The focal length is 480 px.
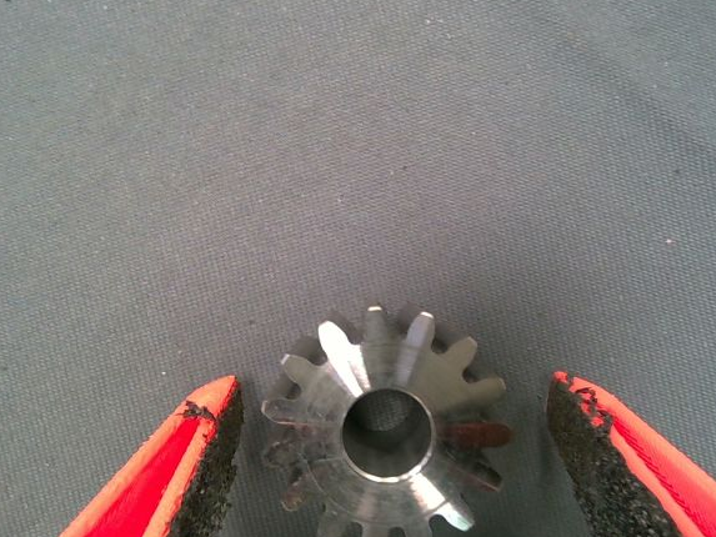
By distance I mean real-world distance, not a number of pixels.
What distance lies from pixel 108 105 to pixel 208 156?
0.025m

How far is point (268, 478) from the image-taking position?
0.105 m

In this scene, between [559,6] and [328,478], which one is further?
[559,6]

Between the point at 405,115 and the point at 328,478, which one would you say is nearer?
the point at 328,478

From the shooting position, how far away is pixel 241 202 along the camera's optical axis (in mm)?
105

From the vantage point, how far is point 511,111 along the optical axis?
0.347ft

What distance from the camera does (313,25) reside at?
105mm

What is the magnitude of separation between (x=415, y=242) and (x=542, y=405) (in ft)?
0.149

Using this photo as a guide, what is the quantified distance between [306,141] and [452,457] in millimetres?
70

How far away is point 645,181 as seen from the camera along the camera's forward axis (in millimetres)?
106

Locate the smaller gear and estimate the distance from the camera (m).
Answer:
[380,442], 0.094 m

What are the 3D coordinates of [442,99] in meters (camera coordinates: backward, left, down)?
(-0.106, -0.019, -0.037)

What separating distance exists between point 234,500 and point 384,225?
0.225 ft

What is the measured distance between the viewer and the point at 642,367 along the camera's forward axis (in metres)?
0.106

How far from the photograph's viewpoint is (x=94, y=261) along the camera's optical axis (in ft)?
0.340

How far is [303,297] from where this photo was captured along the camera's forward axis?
0.105 meters

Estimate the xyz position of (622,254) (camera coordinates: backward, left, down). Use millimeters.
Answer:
(-106, -59, -3)
